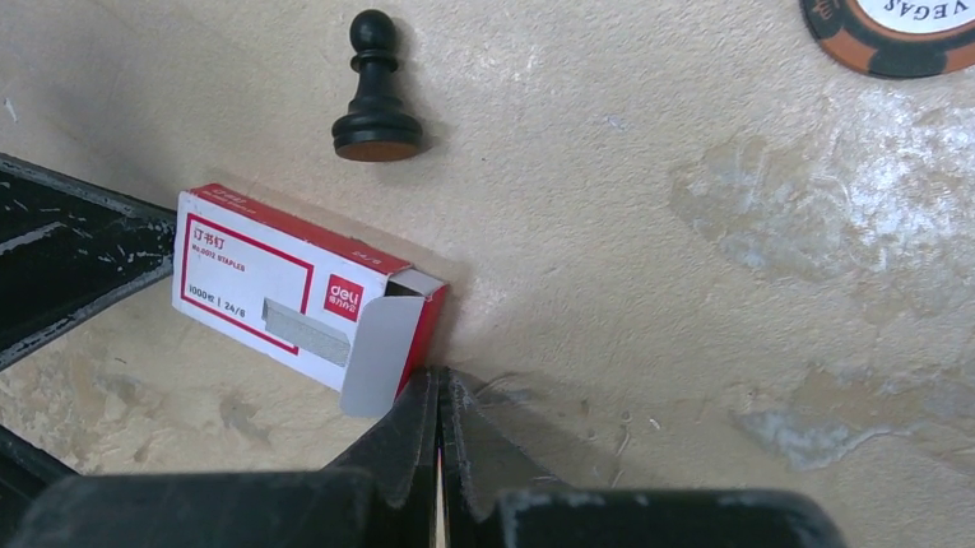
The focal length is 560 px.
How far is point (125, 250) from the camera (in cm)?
15.2
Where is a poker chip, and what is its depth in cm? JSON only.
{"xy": [897, 38], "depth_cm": 9.5}
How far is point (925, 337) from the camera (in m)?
0.108
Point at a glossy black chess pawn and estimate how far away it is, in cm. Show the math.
Position in the image: (376, 133)
Edge pixels: (371, 160), (395, 31)
Size in pixels = √((395 - 371)² + (160 - 31)²) = 131 px
Physical size ≈ 3.0 cm
Depth = focal length × physical size / size in pixels = 560 × 3.0 / 131 = 12.8 cm
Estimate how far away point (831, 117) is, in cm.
10.4
